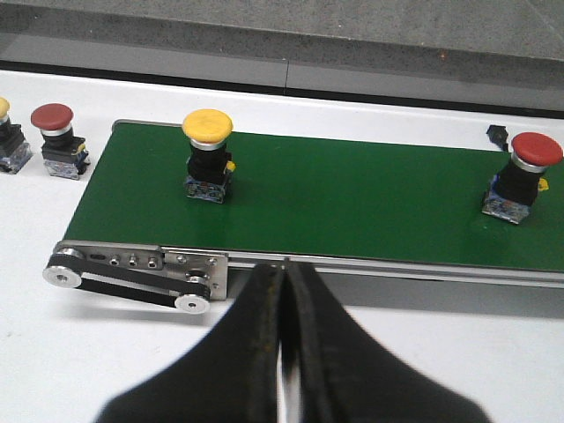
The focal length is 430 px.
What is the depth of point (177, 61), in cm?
58.8
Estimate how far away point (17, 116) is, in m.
0.527
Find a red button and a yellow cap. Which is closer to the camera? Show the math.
Red button: at (54, 116), depth ≈ 41.9 cm
Yellow cap: at (206, 125), depth ≈ 32.7 cm
Depths: 32.7 < 41.9
Closer to the camera: yellow cap
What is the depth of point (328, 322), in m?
0.085
